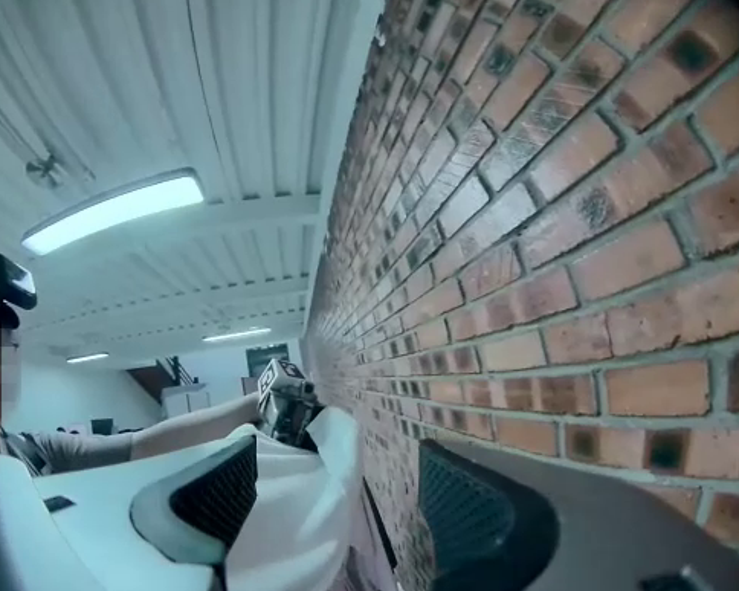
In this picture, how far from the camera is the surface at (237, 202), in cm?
146.8 centimeters.
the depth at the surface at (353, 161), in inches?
The depth is 31.6 inches.
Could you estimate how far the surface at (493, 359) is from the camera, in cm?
I'd say 33.8 centimeters.
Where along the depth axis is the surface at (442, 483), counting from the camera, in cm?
It's 6.3 centimeters away.
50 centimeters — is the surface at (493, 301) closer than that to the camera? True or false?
True.
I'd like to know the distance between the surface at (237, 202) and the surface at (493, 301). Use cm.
About 173.8 centimeters apart.
